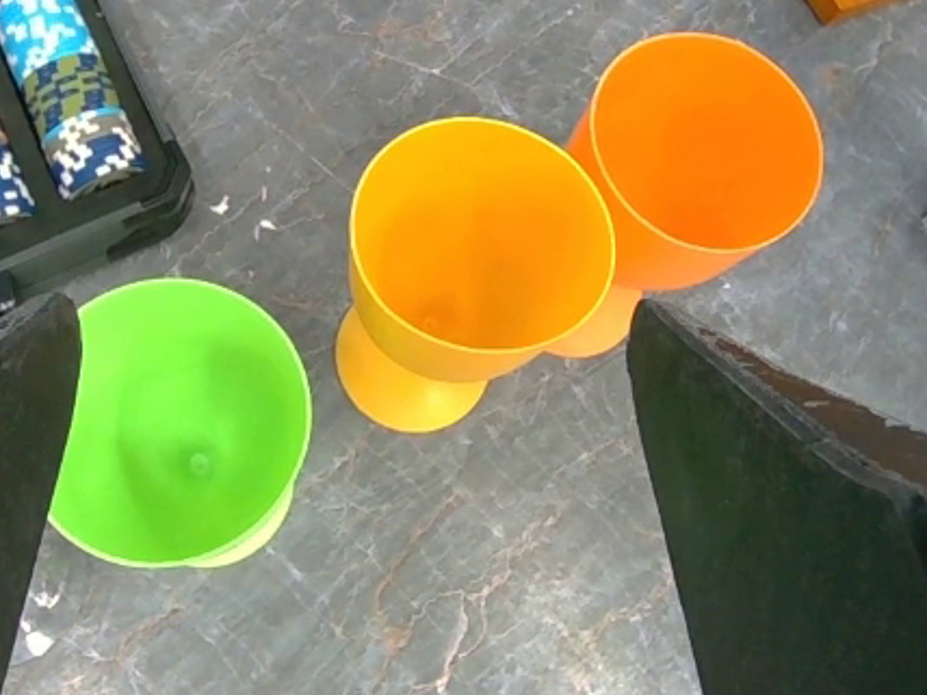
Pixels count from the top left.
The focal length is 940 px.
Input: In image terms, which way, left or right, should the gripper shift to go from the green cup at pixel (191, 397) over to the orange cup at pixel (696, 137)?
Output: Right
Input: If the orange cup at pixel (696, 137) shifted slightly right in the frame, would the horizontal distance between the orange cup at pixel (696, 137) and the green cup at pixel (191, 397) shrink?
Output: No
